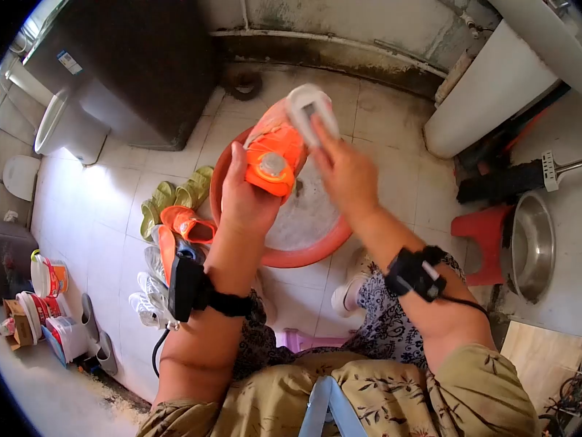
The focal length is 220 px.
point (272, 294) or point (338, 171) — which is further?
point (272, 294)

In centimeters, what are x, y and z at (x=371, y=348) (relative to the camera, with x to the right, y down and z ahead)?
(14.5, 24.1, 34.4)

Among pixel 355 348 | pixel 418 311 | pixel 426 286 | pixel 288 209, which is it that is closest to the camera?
pixel 426 286

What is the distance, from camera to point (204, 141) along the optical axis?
85.3cm

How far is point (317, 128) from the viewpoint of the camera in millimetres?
284

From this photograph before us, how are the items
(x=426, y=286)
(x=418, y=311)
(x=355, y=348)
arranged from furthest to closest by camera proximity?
(x=355, y=348), (x=418, y=311), (x=426, y=286)

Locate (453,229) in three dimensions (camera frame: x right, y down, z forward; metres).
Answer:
(0.688, 0.046, 0.770)

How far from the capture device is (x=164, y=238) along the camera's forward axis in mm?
717

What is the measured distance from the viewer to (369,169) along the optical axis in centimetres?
28.0

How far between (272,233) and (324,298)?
0.299 m

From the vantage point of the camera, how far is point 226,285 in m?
0.244

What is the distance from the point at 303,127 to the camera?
293mm

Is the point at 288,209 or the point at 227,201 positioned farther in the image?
the point at 288,209

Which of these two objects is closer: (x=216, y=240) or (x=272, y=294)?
(x=216, y=240)

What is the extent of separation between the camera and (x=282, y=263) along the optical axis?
64.5cm

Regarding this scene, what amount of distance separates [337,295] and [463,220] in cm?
66.2

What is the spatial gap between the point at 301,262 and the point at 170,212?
19.03 inches

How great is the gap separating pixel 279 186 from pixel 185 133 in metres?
0.799

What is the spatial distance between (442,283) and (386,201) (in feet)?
2.145

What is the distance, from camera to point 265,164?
0.855ft

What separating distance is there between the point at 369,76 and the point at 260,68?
0.521 meters

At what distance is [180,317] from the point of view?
0.205 meters

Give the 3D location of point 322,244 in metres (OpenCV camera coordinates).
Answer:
(0.098, 0.082, 0.691)
